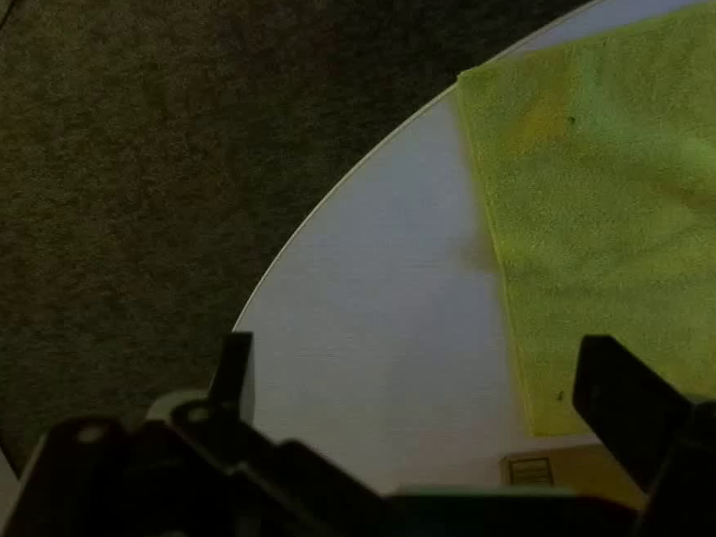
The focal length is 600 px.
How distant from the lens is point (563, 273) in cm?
54.1

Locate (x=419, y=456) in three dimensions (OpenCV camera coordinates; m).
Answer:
(0.065, 0.200, 0.648)

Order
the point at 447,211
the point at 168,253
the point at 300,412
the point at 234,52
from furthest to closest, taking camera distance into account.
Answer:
1. the point at 168,253
2. the point at 234,52
3. the point at 300,412
4. the point at 447,211

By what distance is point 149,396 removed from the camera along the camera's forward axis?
66.18 inches

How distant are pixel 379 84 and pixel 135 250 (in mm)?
749

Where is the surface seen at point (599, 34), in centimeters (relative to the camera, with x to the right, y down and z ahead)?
(17.7, -17.3, 46.3)

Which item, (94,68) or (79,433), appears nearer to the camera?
(79,433)

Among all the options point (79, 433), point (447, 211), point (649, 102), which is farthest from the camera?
point (447, 211)

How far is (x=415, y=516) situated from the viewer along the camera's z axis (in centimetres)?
8.3

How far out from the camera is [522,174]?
1.677 feet

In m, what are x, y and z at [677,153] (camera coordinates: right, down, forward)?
(0.243, -0.088, 0.486)

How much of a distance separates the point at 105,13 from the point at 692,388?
130.9 centimetres

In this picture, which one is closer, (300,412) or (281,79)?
(300,412)

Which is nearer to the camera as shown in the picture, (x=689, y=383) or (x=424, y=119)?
(x=424, y=119)

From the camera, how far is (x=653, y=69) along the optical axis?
1.535 ft

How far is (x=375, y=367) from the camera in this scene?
2.012ft

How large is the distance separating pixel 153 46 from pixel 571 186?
3.604 feet

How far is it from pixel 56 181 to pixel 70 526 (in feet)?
5.224

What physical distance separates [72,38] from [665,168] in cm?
129.7

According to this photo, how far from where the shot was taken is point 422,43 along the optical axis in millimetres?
1206

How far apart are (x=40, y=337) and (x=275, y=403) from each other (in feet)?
4.298

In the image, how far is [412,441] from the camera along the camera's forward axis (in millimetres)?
641

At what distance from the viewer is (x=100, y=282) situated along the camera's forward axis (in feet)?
5.137
